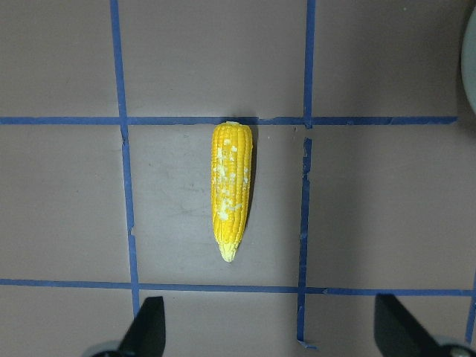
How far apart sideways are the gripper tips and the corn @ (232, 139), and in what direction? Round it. Left: 2 cm
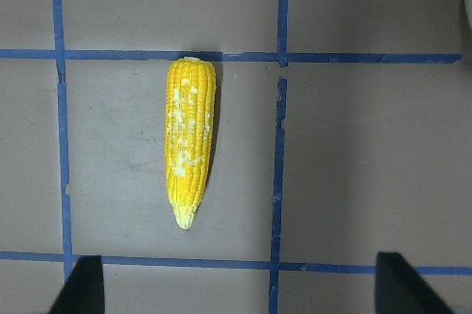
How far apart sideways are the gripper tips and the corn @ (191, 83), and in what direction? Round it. Left: 2 cm
